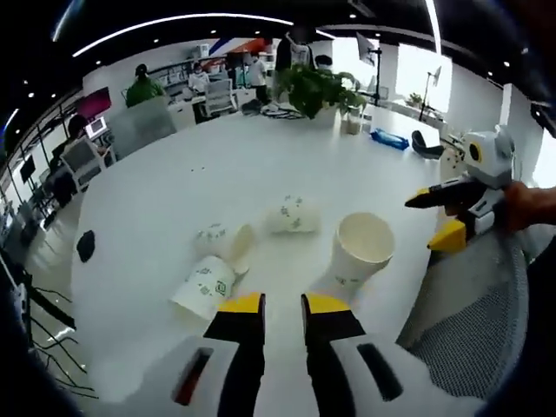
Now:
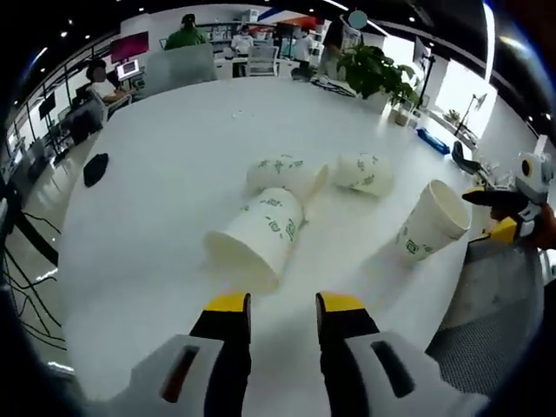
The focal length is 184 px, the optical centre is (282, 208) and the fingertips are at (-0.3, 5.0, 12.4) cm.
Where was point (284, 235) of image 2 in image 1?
[214, 294]
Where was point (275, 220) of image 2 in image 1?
[206, 285]
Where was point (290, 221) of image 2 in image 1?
[219, 282]
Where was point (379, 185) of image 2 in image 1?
[308, 224]
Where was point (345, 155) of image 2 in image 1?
[272, 206]
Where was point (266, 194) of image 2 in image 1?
[203, 262]
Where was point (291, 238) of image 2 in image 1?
[223, 294]
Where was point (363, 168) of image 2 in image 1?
[288, 214]
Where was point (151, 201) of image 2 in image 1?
[132, 271]
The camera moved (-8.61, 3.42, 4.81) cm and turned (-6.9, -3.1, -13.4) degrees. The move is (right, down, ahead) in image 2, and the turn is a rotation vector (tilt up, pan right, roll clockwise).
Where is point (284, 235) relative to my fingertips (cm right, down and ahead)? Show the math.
In image 1: (214, 294)
Lens distortion: too large to triangulate
Depth ≈ 14.8 cm
Right of the camera = (x − centre x) × depth / focal length = (284 − 282) × 14.8 / 184 = 0.2 cm
Down from the camera = (y − centre y) × depth / focal length = (235 − 208) × 14.8 / 184 = 2.2 cm
From the fingertips = (right, down, depth) − fingertips = (0.2, 2.2, 14.8) − (-0.3, 5.0, 12.4) = (0.5, -2.8, 2.4) cm
Between the fingers? no
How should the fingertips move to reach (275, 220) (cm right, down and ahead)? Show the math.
In image 1: (206, 285)
Lens distortion: too large to triangulate
Depth ≈ 14.8 cm
Right of the camera = (x − centre x) × depth / focal length = (275 − 282) × 14.8 / 184 = -0.6 cm
Down from the camera = (y − centre y) × depth / focal length = (220 − 208) × 14.8 / 184 = 1.0 cm
From the fingertips = (right, down, depth) − fingertips = (-0.6, 1.0, 14.8) − (-0.3, 5.0, 12.4) = (-0.3, -4.0, 2.4) cm
Between the fingers? no
